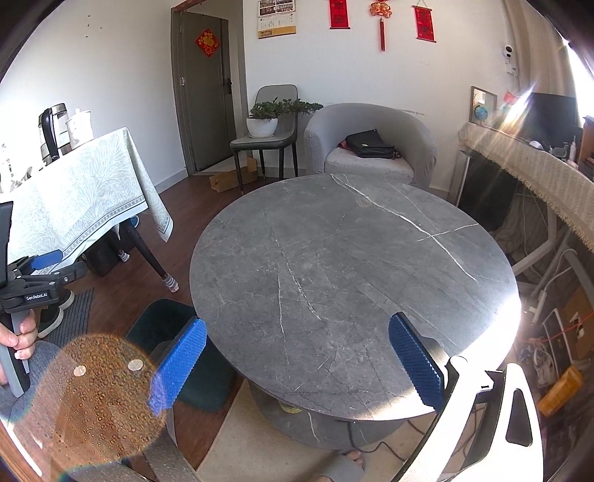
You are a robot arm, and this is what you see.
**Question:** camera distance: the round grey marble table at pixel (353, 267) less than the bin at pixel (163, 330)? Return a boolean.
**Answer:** True

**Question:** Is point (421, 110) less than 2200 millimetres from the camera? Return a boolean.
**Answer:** True

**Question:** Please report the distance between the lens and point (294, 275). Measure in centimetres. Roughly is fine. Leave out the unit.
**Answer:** 25

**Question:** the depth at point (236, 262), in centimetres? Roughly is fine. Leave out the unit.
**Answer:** 27

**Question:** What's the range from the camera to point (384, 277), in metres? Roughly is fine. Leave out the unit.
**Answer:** 0.24

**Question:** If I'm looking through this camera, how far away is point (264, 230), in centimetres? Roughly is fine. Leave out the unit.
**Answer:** 32

